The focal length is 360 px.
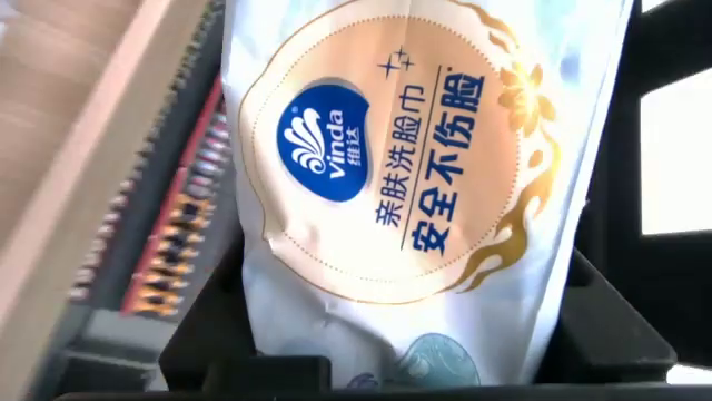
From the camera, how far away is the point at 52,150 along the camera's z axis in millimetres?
479

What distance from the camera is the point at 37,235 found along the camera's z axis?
331 millimetres

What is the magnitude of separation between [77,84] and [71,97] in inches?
0.88

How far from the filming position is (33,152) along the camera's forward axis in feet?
1.543

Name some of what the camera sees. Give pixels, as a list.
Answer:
- package [388, 167]

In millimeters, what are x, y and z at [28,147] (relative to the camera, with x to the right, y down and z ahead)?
(-425, -67, 469)

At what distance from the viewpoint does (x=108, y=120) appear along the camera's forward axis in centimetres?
39.2

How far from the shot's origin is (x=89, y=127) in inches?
14.85

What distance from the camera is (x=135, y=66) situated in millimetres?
415

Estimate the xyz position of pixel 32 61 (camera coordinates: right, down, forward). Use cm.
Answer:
(-44.4, -18.9, 49.7)

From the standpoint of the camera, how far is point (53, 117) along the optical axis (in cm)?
49.2

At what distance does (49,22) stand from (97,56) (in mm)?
71

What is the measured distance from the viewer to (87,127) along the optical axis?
37.6 centimetres
